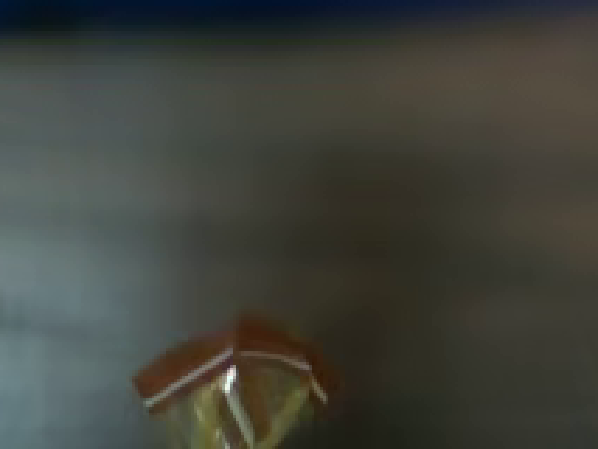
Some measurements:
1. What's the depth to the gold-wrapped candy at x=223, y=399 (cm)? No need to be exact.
9 cm
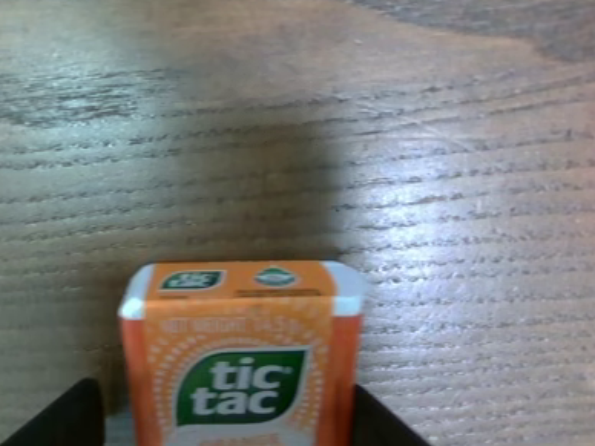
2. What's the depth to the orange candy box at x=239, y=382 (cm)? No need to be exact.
8 cm
